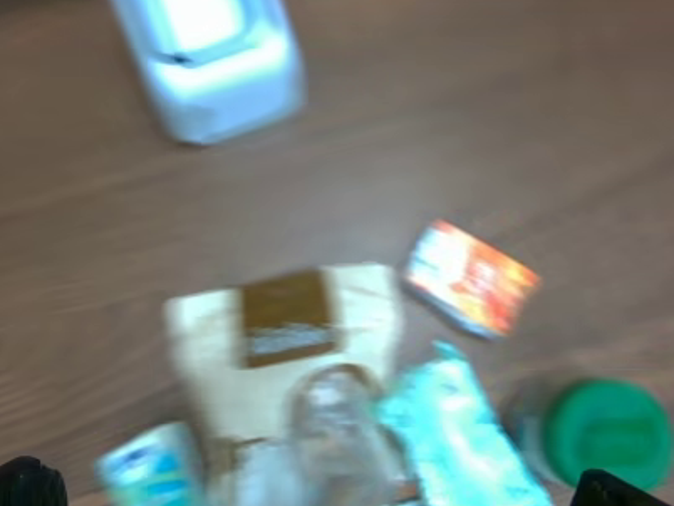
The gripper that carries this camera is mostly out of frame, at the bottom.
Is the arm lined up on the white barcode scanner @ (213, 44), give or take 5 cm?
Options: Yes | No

No

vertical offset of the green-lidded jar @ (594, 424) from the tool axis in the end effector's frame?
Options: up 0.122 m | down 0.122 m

down 0.122 m

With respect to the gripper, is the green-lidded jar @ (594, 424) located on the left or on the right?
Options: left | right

right

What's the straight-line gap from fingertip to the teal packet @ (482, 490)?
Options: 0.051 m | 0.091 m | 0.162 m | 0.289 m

0.289 m

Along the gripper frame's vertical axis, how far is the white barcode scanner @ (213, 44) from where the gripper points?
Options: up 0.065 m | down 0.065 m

up 0.065 m

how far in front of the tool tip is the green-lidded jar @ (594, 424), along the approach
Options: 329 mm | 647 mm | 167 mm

167 mm

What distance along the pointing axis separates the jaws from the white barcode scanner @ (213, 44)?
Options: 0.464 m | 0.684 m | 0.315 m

0.315 m

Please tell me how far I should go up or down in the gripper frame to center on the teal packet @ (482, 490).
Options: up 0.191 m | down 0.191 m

down 0.191 m

